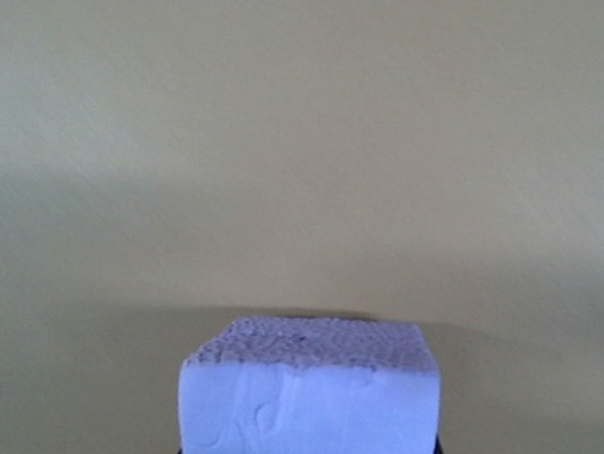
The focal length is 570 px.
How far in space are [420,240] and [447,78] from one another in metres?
0.057

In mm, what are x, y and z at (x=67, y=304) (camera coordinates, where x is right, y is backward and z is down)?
(-83, -206, 28)

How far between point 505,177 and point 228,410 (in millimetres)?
127

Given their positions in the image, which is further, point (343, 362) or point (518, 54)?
point (518, 54)

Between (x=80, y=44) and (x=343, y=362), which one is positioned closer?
(x=343, y=362)

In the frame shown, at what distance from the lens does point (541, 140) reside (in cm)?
19.4

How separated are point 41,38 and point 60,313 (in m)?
0.095

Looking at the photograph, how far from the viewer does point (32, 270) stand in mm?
207

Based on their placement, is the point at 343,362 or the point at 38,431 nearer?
the point at 343,362

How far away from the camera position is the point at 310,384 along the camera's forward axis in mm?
123

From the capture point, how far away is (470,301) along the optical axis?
0.196m

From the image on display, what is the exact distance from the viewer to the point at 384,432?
0.401 feet

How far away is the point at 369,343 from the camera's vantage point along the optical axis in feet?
0.485

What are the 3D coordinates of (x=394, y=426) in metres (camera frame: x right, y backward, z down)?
(0.021, -0.122, 0.044)

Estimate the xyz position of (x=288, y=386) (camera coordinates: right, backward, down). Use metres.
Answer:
(-0.003, -0.123, 0.035)

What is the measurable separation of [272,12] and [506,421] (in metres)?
0.167

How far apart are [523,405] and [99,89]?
0.186m

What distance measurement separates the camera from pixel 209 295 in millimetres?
203

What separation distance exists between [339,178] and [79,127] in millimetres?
92

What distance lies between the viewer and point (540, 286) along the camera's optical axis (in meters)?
0.194

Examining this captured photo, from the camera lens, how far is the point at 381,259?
0.651ft
